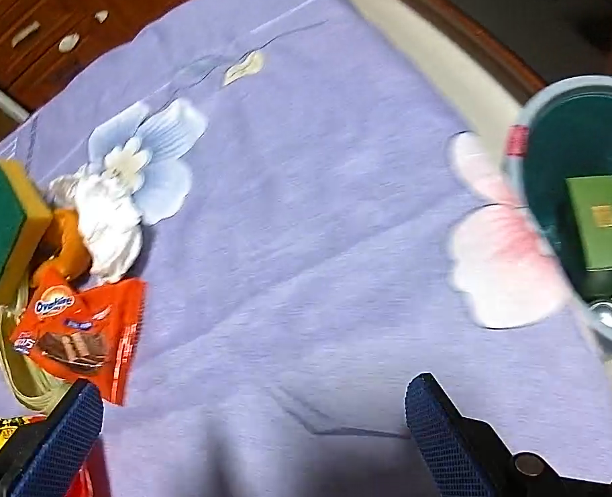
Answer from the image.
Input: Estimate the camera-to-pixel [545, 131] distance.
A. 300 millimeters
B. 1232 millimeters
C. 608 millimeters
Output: A. 300 millimeters
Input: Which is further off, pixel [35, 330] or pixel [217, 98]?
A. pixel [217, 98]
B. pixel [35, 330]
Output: A. pixel [217, 98]
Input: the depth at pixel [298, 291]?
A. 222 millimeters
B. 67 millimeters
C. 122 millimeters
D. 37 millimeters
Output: A. 222 millimeters
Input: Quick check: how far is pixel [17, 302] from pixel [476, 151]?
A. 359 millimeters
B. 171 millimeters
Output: A. 359 millimeters
